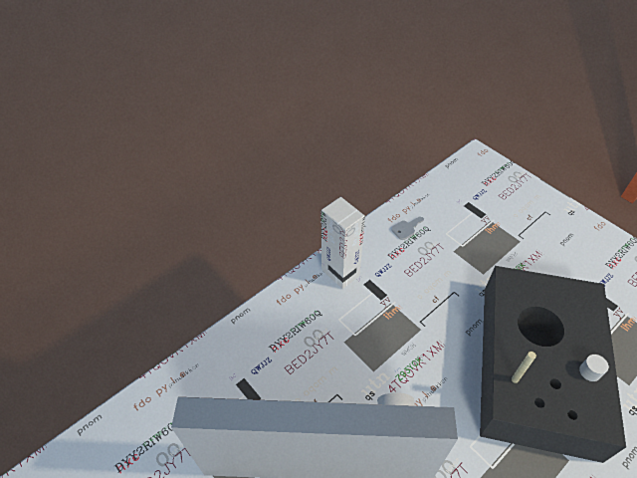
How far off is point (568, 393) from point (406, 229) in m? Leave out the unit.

0.24

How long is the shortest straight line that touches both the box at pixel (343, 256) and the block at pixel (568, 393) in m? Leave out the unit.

0.13

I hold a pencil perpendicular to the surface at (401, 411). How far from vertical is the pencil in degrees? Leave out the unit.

0

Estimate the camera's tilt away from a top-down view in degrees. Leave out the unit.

38

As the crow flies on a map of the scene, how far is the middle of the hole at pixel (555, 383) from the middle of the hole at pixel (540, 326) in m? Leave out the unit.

0.05

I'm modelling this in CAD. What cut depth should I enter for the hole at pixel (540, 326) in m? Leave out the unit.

0.03

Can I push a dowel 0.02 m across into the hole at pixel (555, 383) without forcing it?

no

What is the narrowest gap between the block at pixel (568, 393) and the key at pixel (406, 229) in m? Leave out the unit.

0.10

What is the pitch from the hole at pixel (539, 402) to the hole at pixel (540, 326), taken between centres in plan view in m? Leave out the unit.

0.07

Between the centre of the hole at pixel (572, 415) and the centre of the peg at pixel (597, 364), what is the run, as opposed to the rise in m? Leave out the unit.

0.04

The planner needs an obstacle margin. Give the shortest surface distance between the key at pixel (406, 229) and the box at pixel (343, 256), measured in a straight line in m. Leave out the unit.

0.07

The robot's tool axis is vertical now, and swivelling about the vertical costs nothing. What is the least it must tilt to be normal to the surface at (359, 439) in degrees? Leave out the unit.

89

